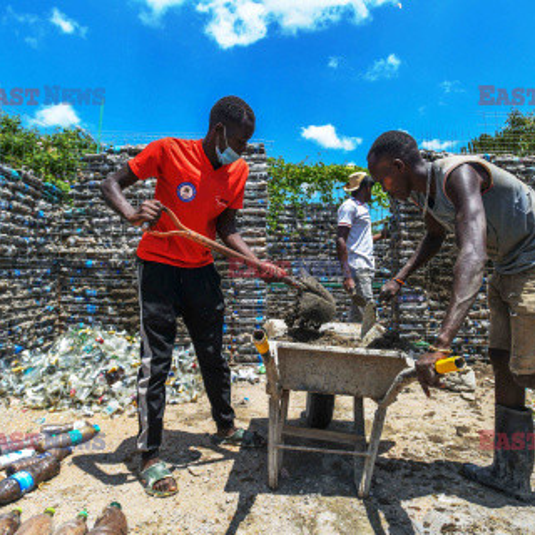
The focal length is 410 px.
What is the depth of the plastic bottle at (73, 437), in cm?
295.1
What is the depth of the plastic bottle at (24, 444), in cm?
280.9
